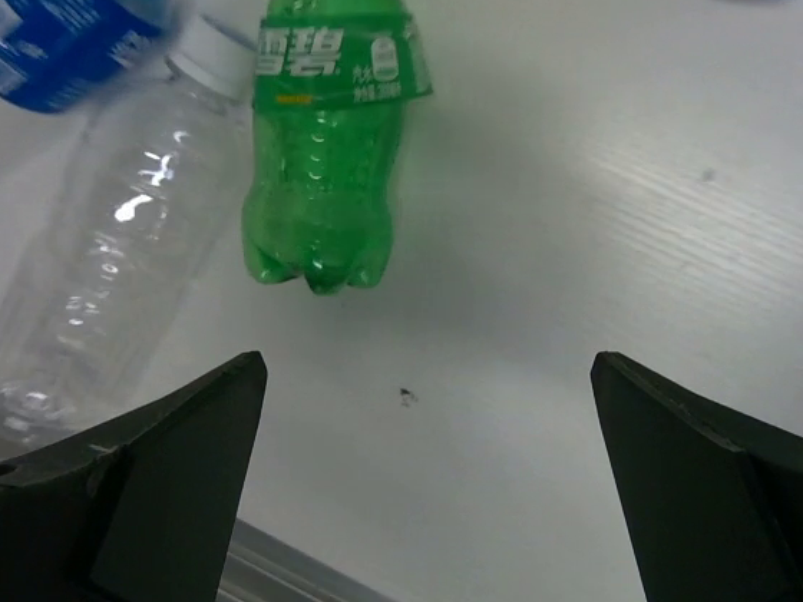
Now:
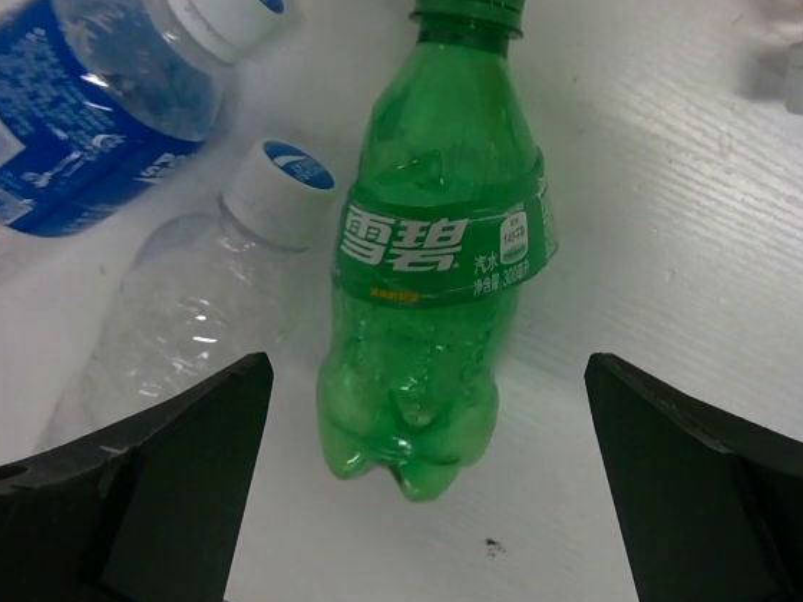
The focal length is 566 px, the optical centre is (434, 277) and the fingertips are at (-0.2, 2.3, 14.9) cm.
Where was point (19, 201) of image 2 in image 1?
[14, 71]
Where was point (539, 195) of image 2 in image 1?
[407, 37]
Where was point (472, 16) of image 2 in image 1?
out of view
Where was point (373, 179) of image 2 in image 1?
[277, 13]
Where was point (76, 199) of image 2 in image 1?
[60, 71]
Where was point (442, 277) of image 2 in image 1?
[327, 81]
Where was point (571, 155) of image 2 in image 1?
[448, 34]
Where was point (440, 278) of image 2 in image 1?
[326, 82]
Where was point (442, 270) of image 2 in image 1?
[327, 74]
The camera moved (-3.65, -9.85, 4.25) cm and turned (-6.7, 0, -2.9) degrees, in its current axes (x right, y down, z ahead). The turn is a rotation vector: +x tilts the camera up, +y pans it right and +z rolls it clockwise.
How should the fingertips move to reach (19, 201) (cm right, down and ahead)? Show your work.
Same point in image 1: (14, 71)
Lens distortion: small
Without the rotation = (14, 71) rotated by (6.7, 0, 2.9) degrees = (5, -30)
Shift in y = -30 - 201 = -231 px
Pixels from centre = -30 - 277 = -307 px
Depth = (focal length * move down - pixels from centre * move ahead) / shift = (566 * (-9.85) - (-307) * 4.25) / (-231) = (-5575.1 - (-1304.75)) / (-231) = -4270.35 / (-231) = 18.5 cm
Right of the camera ~ -13.8 cm
Down from the camera ~ -2.5 cm
Offset = (right, down, depth) - fingertips = (-13.8, -2.5, 18.5) - (-0.2, 2.3, 14.9) = (-13.6, -4.8, 3.6) cm
Between the fingers? no
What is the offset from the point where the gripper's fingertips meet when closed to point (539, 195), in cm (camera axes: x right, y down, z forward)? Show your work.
Same point in image 1: (407, 37)
Lens distortion: small
Without the rotation = (407, 37) rotated by (6.7, 0, 2.9) degrees = (420, -47)
Shift in y = -47 - 195 = -242 px
Pixels from centre = -47 - 277 = -324 px
Depth = (focal length * move down - pixels from centre * move ahead) / shift = (566 * (-9.85) - (-324) * 4.25) / (-242) = (-5575.1 - (-1377)) / (-242) = -4198.1 / (-242) = 17.3 cm
Right of the camera = (x - centre x) * depth / focal length = (539 - 434) * 17.3 / 566 = 3.2 cm
Down from the camera = (y - centre y) * depth / focal length = (195 - 277) * 17.3 / 566 = -2.5 cm
Offset = (right, down, depth) - fingertips = (3.2, -2.5, 17.3) - (-0.2, 2.3, 14.9) = (3.4, -4.8, 2.4) cm
Between the fingers? no
